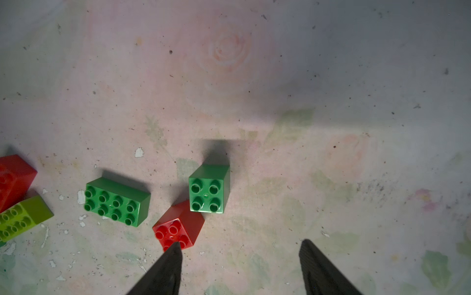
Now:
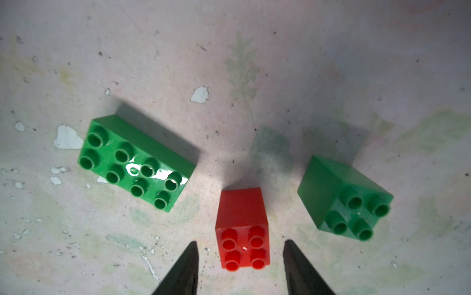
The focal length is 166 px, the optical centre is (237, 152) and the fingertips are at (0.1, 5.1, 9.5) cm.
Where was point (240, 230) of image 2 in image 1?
[166, 225]
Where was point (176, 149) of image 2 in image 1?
[137, 187]
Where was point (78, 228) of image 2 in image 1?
[100, 253]
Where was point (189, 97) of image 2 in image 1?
[134, 156]
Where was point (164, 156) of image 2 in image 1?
[125, 192]
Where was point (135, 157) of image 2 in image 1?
[110, 197]
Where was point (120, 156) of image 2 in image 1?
[101, 199]
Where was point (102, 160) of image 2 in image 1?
[96, 204]
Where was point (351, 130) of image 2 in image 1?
[232, 144]
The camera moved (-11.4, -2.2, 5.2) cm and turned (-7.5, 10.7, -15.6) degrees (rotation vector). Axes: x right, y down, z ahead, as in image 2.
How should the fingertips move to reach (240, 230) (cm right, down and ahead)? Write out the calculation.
In image 1: (166, 225)
Lens distortion: small
Corrected for the turn = (166, 225) rotated by (7.5, -10.7, 15.6) degrees = (114, 180)
Shift in x = 114 − 240 = -126 px
Pixels from centre = 114 − 237 = -123 px
Depth = (focal length × move right − pixels from centre × move ahead) ÷ shift = (166 × (-11.4) − (-123) × 5.2) ÷ (-126) = (-1892.4 − (-639.6)) ÷ (-126) = -1252.8 ÷ (-126) = 9.9 cm
Right of the camera ≈ 0.2 cm
Down from the camera ≈ 4.4 cm
Offset = (right, down, depth) − fingertips = (0.2, 4.4, 9.9) − (0.1, 5.1, 9.5) = (0.1, -0.7, 0.4) cm
Between the fingers? maybe
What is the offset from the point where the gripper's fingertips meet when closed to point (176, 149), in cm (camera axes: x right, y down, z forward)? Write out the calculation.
In image 1: (137, 187)
Lens distortion: small
Corrected for the turn = (137, 187) rotated by (7.5, -10.7, 15.6) degrees = (86, 132)
Shift in x = 86 − 176 = -90 px
Pixels from centre = 86 − 237 = -151 px
Depth = (focal length × move right − pixels from centre × move ahead) ÷ shift = (166 × (-11.4) − (-151) × 5.2) ÷ (-90) = (-1892.4 − (-785.2)) ÷ (-90) = -1107.2 ÷ (-90) = 12.3 cm
Right of the camera = (x − centre x) × depth ÷ focal length = (176 − 237) × 12.3 ÷ 166 = -4.5 cm
Down from the camera = (y − centre y) × depth ÷ focal length = (149 − 152) × 12.3 ÷ 166 = -0.2 cm
Offset = (right, down, depth) − fingertips = (-4.5, -0.2, 12.3) − (0.1, 5.1, 9.5) = (-4.6, -5.3, 2.8) cm
Between the fingers? no
